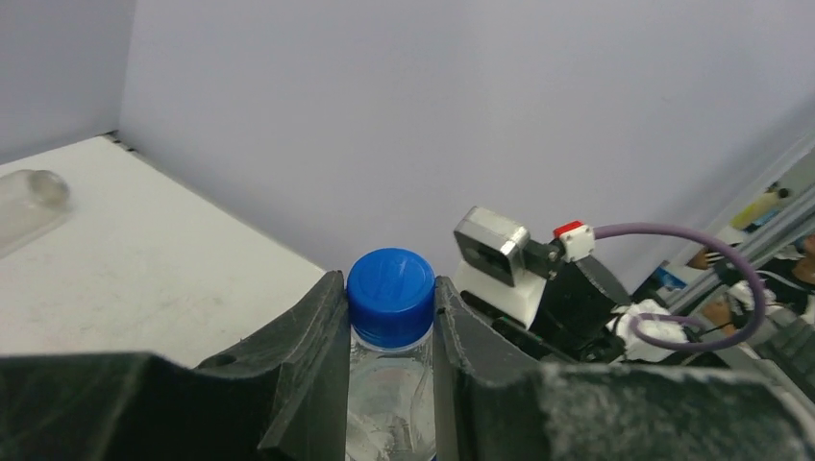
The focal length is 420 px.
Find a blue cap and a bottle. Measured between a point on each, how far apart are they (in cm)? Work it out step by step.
Blue cap: at (391, 279), depth ≈ 12.1 cm
Bottle: at (35, 192), depth ≈ 60.0 cm
Offset across the image ≈ 54.2 cm
Depth offset = 60.0 − 12.1 = 47.9 cm
Total distance = √(offset across the image² + depth offset²) = √(54.2² + 47.9²) = 72.3 cm
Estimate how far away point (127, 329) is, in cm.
52.8
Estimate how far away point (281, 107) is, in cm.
71.6
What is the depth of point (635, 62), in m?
0.593
